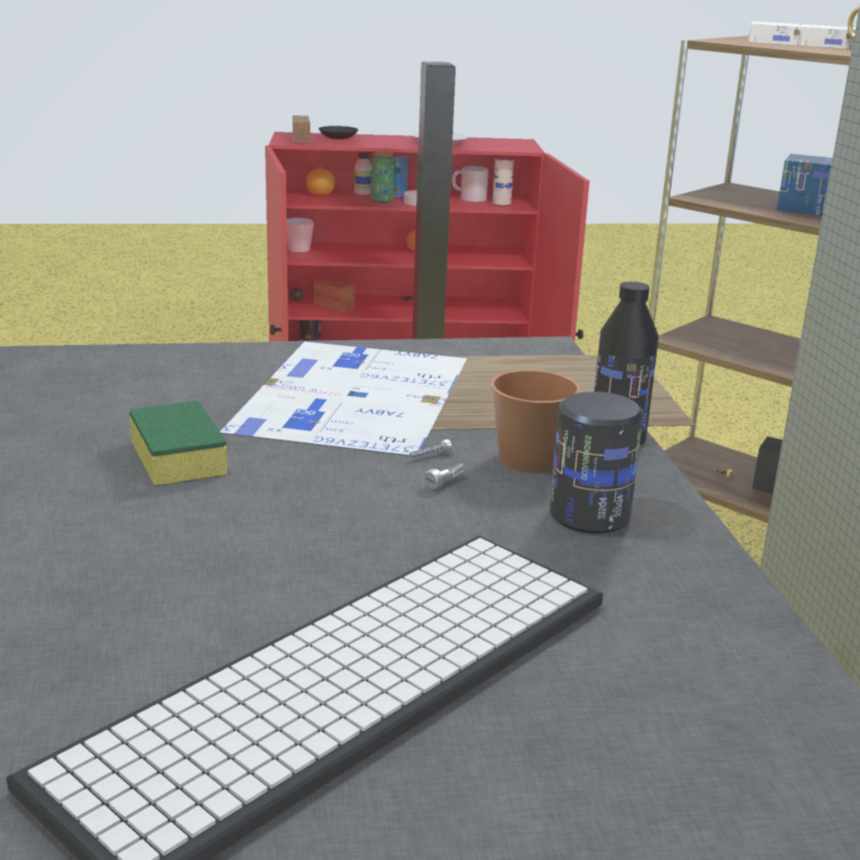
distance camera the bolt at (x=439, y=476)
Round it.
=> approx. 1.07 metres
Compute the depth of the cup at (x=529, y=419) in camera coordinates. Round it.
=> approx. 1.09 metres
What depth would a depth sensor at the camera report for the can at (x=595, y=462)? Round it.
=> approx. 0.98 metres
Which is nearest the camera out of the surface at (x=507, y=297) and the surface at (x=519, y=459)?
=> the surface at (x=519, y=459)
